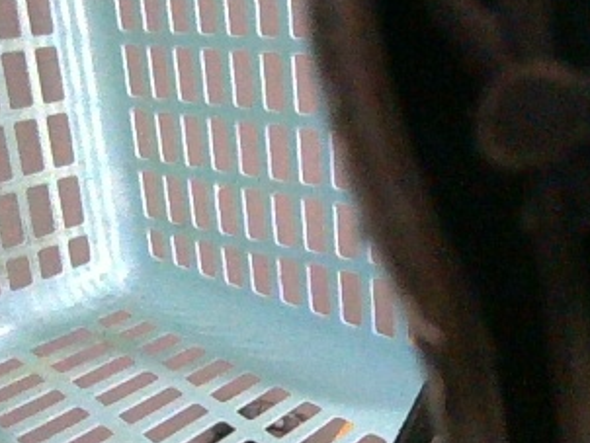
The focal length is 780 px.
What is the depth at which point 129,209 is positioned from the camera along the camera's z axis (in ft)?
1.161

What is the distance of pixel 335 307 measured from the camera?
0.302m

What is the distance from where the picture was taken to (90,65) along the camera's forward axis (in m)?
0.333

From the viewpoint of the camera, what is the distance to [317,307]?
0.308m

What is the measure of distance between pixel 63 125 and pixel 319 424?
16.1 cm

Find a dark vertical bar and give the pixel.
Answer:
(581,123)

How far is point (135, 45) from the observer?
0.323m

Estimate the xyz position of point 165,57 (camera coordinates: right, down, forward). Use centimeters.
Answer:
(-5.0, -6.4, 31.7)

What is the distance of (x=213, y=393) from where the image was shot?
29.7 centimetres

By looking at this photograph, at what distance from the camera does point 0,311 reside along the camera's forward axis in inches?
13.27

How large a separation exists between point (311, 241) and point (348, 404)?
0.207 feet

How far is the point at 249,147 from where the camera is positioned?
0.305m

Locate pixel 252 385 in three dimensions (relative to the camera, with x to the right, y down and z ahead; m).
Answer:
(-0.015, 0.061, 0.296)

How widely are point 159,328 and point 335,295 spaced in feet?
0.264

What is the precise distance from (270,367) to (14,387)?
9.6 cm
